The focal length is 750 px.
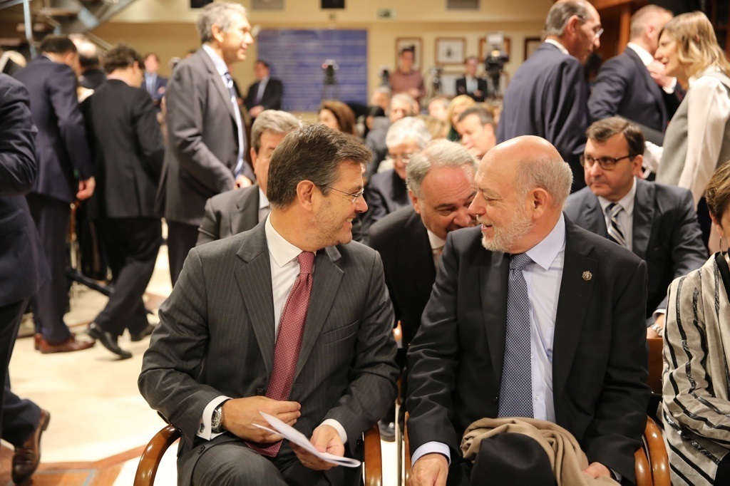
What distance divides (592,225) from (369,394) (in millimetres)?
1313

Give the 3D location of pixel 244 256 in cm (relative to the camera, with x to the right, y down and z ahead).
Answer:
(-31, 4, 195)

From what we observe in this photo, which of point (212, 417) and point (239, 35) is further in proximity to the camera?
point (239, 35)

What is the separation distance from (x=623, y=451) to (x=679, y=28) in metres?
2.22

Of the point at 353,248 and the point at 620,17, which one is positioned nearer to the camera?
the point at 353,248

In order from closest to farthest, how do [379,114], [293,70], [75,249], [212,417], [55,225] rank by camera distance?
[212,417] < [55,225] < [75,249] < [379,114] < [293,70]

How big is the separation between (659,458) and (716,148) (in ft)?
6.12

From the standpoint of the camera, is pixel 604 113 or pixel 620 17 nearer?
pixel 604 113

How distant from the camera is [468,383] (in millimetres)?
2004

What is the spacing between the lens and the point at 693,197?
10.6 feet

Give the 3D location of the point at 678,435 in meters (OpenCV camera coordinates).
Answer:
(0.83, 0.51, 2.01)

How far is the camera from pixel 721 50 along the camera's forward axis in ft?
11.1

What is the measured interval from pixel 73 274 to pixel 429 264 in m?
3.77

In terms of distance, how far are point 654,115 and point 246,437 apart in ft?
9.79

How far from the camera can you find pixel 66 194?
4543 mm

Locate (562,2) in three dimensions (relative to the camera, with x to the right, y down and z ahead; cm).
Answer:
(95, -116, 362)

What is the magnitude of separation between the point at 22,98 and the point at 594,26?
103 inches

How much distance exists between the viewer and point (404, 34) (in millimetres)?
13289

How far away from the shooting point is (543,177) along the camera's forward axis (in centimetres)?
196

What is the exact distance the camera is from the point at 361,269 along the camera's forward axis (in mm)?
2027

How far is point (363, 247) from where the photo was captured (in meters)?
2.09

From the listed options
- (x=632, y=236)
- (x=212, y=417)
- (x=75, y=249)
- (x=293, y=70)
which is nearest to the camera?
(x=212, y=417)

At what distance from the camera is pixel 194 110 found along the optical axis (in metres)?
3.67
